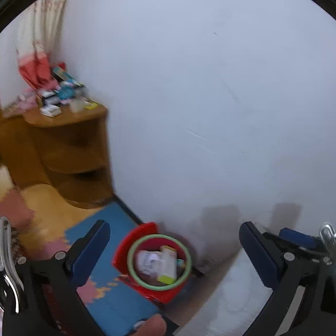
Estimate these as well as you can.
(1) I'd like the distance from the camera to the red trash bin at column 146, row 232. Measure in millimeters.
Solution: 631
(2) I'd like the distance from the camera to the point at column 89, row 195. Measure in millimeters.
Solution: 1070
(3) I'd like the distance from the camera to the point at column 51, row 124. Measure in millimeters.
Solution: 622
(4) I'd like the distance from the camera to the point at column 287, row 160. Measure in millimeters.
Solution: 305
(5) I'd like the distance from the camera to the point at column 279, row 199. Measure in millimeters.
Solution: 342
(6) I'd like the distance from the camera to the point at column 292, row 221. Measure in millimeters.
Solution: 329
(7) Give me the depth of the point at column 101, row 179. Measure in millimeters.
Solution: 1122
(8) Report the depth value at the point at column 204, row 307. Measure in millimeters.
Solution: 232
